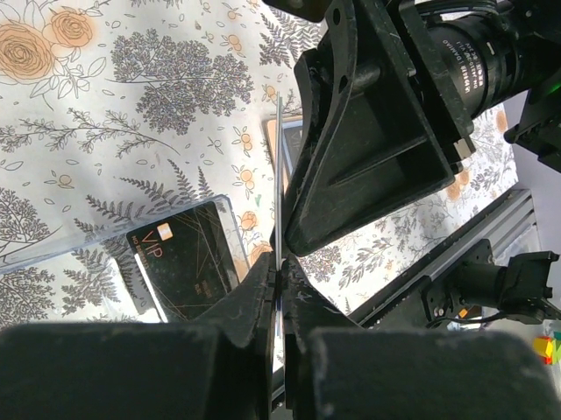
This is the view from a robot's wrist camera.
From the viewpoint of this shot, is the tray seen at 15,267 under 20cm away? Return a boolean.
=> False
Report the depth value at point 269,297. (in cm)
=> 9.8cm
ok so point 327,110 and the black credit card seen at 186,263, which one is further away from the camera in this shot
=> The black credit card seen at 186,263
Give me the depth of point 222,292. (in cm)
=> 30.1cm
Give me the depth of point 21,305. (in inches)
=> 10.2in
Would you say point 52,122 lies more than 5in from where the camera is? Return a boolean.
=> True
